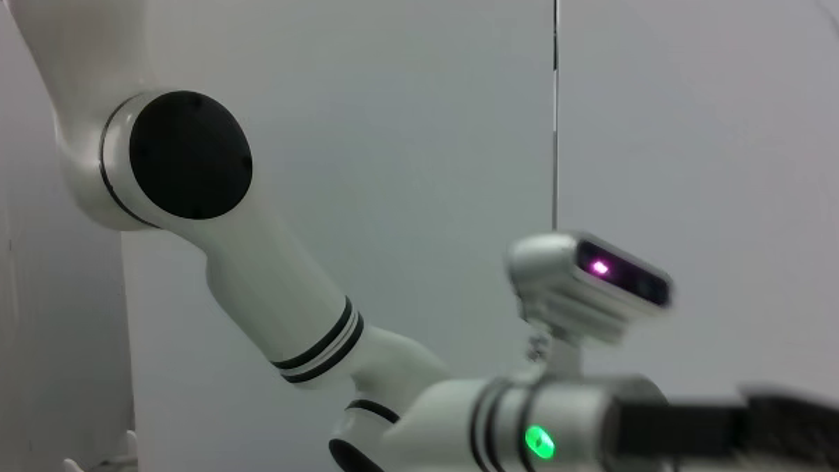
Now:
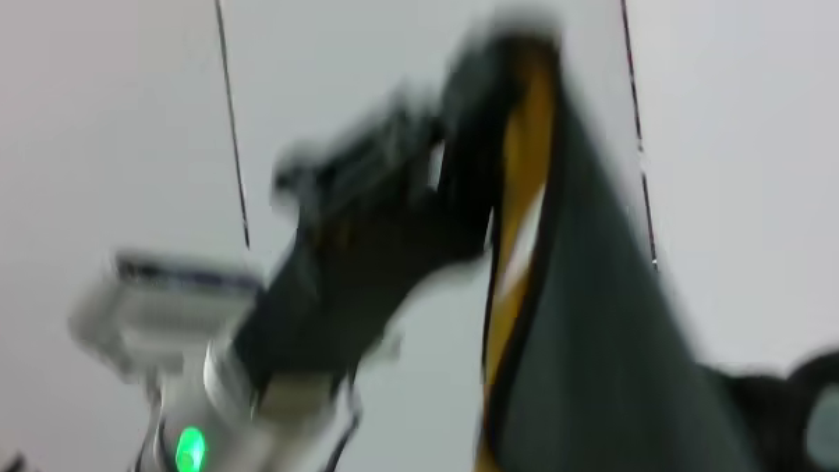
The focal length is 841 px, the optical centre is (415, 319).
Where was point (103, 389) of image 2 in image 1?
[407, 242]
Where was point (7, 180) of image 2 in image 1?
[338, 36]
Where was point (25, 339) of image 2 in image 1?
[345, 189]
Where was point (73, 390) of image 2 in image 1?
[381, 240]
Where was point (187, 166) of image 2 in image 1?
[503, 26]
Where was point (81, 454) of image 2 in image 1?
[384, 298]
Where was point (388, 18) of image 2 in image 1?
out of view
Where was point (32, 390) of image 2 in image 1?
[348, 236]
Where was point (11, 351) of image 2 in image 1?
[333, 199]
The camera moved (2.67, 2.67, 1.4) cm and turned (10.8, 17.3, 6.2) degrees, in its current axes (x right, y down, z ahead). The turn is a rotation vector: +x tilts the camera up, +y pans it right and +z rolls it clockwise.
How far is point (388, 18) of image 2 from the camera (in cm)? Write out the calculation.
Match in image 1: out of view, so can't triangulate
Depth ≈ 79.0 cm
